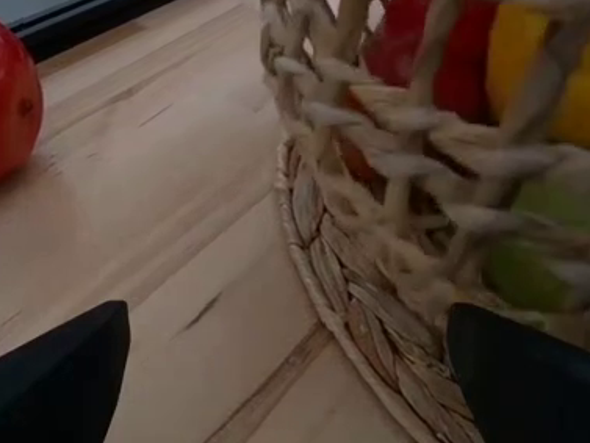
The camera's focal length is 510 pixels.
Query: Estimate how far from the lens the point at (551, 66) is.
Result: The depth of the point at (551, 66) is 3.4 in.
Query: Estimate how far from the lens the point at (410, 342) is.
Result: The depth of the point at (410, 342) is 7.5 in.
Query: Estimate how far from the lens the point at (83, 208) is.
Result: The depth of the point at (83, 208) is 8.8 in.
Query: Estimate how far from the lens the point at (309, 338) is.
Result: The depth of the point at (309, 338) is 7.5 in.
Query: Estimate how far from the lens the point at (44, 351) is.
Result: The depth of the point at (44, 351) is 3.0 in.
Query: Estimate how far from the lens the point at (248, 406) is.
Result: The depth of the point at (248, 406) is 6.7 in.
